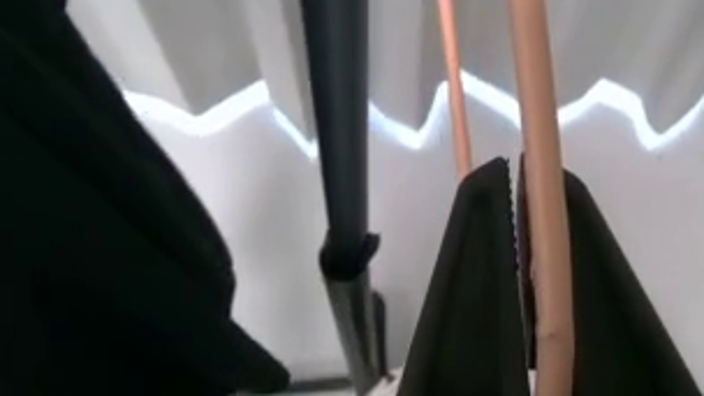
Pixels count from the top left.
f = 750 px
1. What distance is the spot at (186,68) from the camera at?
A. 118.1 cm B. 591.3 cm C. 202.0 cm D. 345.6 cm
A
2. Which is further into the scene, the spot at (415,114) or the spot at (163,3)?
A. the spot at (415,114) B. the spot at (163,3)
A
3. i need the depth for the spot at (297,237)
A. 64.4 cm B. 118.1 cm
B
